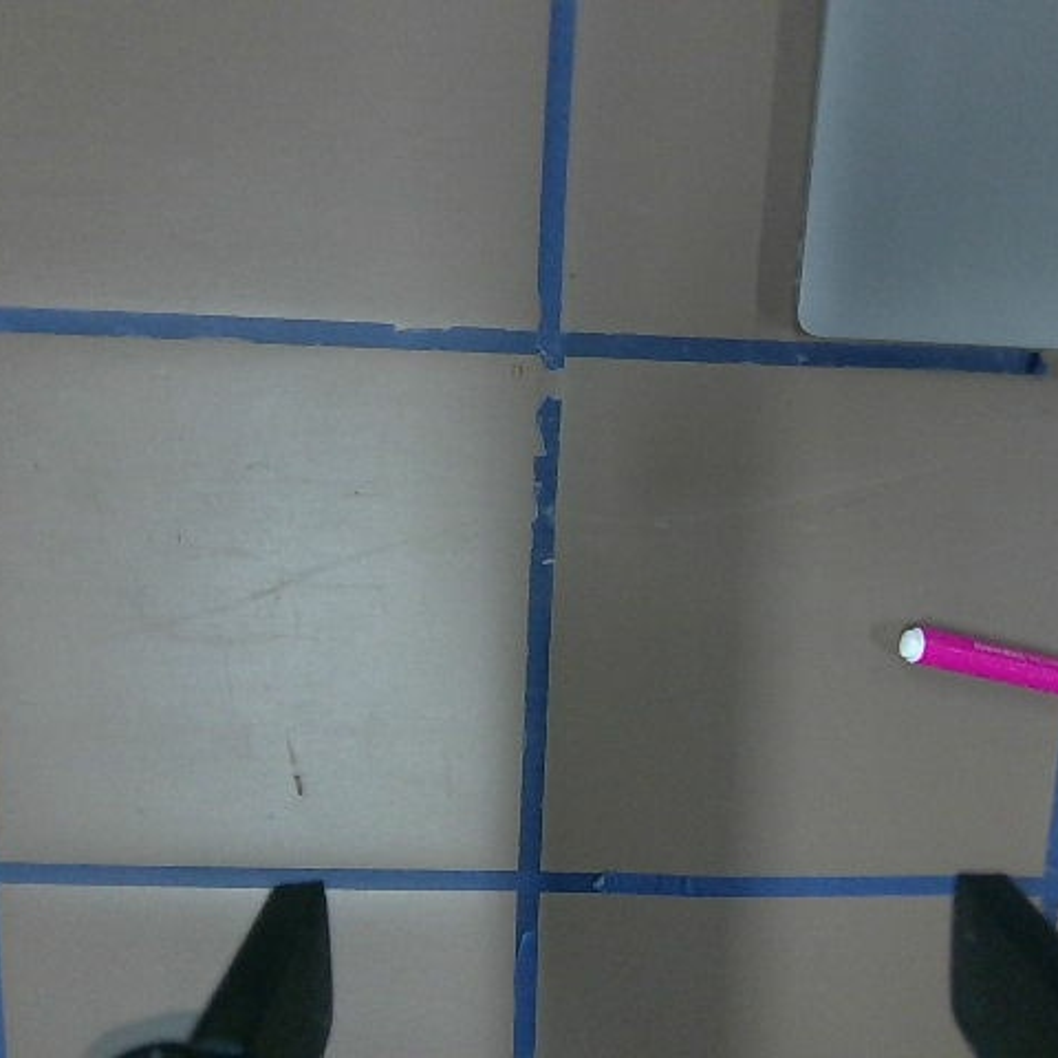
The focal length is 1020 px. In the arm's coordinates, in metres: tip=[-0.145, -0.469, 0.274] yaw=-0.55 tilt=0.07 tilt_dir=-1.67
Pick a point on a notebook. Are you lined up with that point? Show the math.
Notebook: pixel (1034, 179)
Going straight down, the gripper lands at: (562, 556)
Offset right in the image: about 0.188 m
Offset up in the image: about 0.151 m
Image right, in the arm's axes = (cos(yaw), sin(yaw)) = (cos(-0.55), sin(-0.55)) = (0.853, -0.523)
Image up, in the arm's axes = (-sin(yaw), cos(yaw)) = (0.523, 0.853)
Move = offset right * image right + offset up * image up = 0.188 * (0.853, -0.523) + 0.151 * (0.523, 0.853) = (0.239, 0.030) m
New position = tip + move = (-0.145, -0.469) + (0.239, 0.030) = (0.094, -0.439) m
Distance to move = sqrt(0.239^2 + 0.030^2) = 0.241 m
Lined up (within 0.02 m)? 0.241 >= 0.02, so no
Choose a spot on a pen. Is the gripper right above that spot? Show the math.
Pen: pixel (1050, 673)
Going straight down, the gripper lands at: (562, 556)
Offset right in the image: about 0.210 m
Offset up in the image: about -0.053 m
Image right, in the arm's axes = (cos(yaw), sin(yaw)) = (cos(-0.55), sin(-0.55)) = (0.853, -0.523)
Image up, in the arm's axes = (-sin(yaw), cos(yaw)) = (0.523, 0.853)
Move = offset right * image right + offset up * image up = 0.210 * (0.853, -0.523) + (-0.053) * (0.523, 0.853) = (0.151, -0.155) m
New position = tip + move = (-0.145, -0.469) + (0.151, -0.155) = (0.006, -0.624) m
Distance to move = sqrt(0.151^2 + (-0.155)^2) = 0.216 m
Lined up (within 0.02 m)? 0.216 >= 0.02, so no
